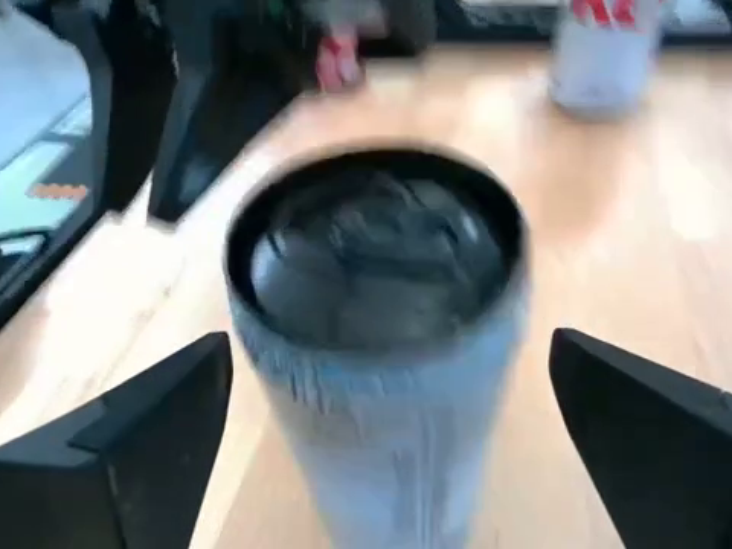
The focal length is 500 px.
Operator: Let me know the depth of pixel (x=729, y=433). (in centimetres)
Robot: 6.6 centimetres
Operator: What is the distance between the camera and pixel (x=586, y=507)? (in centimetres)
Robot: 19.9 centimetres
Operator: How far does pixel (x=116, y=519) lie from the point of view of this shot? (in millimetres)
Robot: 62 millimetres
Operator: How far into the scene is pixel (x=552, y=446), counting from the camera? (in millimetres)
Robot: 217 millimetres
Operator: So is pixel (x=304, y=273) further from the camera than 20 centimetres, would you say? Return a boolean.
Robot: False
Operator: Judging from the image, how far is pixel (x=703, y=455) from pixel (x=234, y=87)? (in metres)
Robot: 0.161 metres
